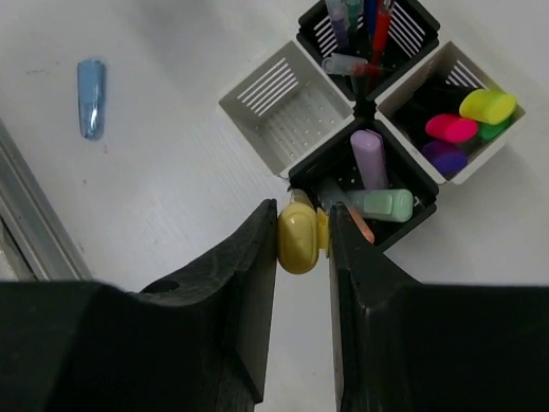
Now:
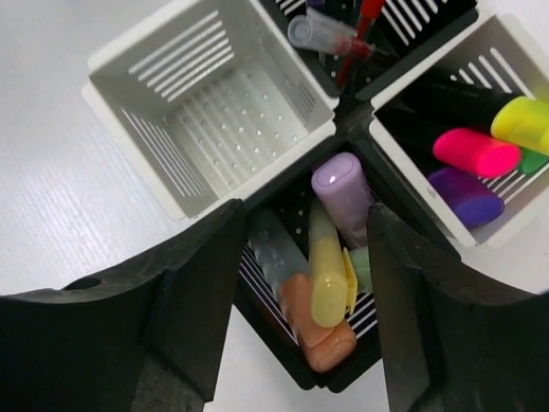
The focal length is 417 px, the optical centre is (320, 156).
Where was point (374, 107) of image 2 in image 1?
[377, 103]
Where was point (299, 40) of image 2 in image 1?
[328, 70]
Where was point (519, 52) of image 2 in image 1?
[470, 61]
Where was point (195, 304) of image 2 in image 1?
on the gripper
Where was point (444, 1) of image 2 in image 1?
[424, 34]
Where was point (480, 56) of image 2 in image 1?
[454, 66]
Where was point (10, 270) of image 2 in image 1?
[169, 231]
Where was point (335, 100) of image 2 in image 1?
[353, 102]
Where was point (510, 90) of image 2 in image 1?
[476, 86]
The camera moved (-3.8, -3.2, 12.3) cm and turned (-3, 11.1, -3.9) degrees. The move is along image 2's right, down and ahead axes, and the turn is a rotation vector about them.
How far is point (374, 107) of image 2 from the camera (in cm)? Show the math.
Same point in image 1: (377, 103)
Lens distortion: small
With the camera's turn undone = (377, 103) rotated by (3, -11.1, 3.9) degrees = (300, 82)
Disparity in x = 300 − 374 = -74 px
Pixels from centre = 300 − 320 = -20 px
Depth = (focal length × move right − pixels from centre × move ahead) ÷ disparity = (417 × (-3.8) − (-20) × 12.3) ÷ (-74) = (-1584.6 − (-246)) ÷ (-74) = -1338.6 ÷ (-74) = 18.1 cm
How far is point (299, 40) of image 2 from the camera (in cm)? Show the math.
Same point in image 1: (328, 70)
Lens distortion: small
With the camera's turn undone = (328, 70) rotated by (3, -11.1, 3.9) degrees = (253, 44)
Disparity in x = 253 − 299 = -46 px
Pixels from centre = 253 − 320 = -67 px
Depth = (focal length × move right − pixels from centre × move ahead) ÷ disparity = (417 × (-3.8) − (-67) × 12.3) ÷ (-46) = (-1584.6 − (-824.1)) ÷ (-46) = -760.5 ÷ (-46) = 16.5 cm
